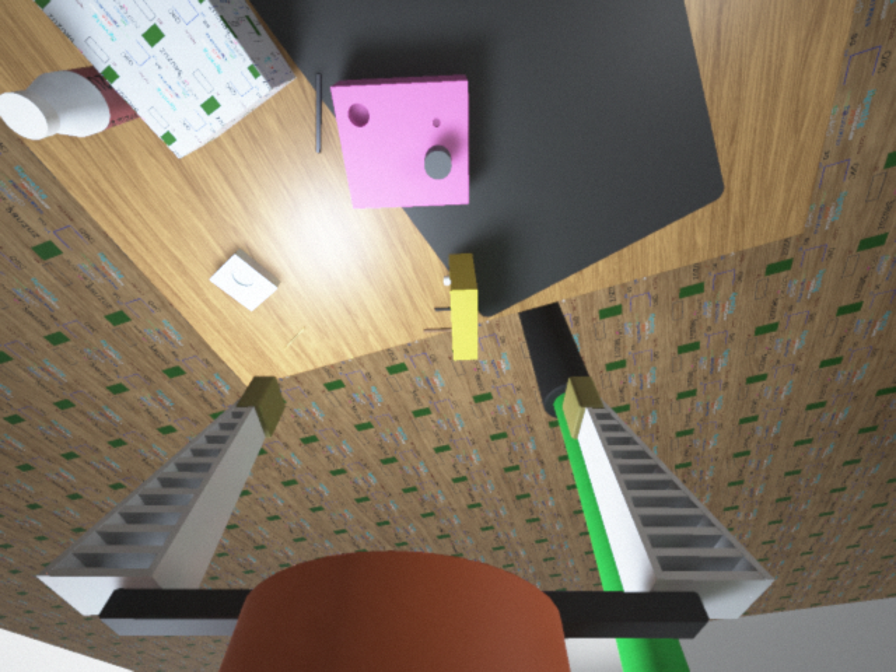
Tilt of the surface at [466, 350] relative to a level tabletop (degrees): 0
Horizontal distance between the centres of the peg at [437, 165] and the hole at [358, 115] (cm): 8.5
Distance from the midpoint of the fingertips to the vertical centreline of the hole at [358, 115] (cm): 7.6
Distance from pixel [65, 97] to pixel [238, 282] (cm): 24.8
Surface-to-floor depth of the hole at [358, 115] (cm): 1.4
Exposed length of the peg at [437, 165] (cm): 2.3
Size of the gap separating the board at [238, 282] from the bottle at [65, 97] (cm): 15.8
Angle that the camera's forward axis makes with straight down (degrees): 38
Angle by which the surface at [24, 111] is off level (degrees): 0
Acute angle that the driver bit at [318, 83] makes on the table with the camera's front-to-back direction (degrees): 13
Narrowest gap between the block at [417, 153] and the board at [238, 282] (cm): 16.6
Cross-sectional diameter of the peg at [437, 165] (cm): 2.7
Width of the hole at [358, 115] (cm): 2.1
